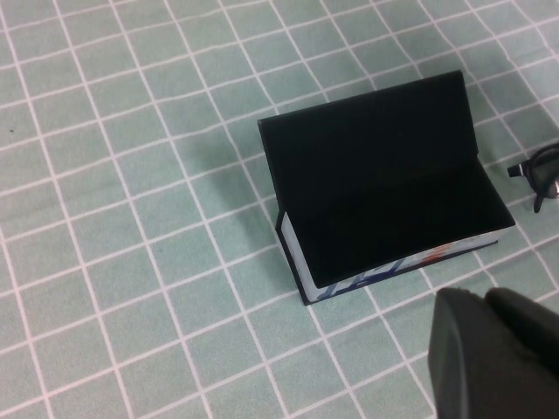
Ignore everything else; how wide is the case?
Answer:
around 160 millimetres
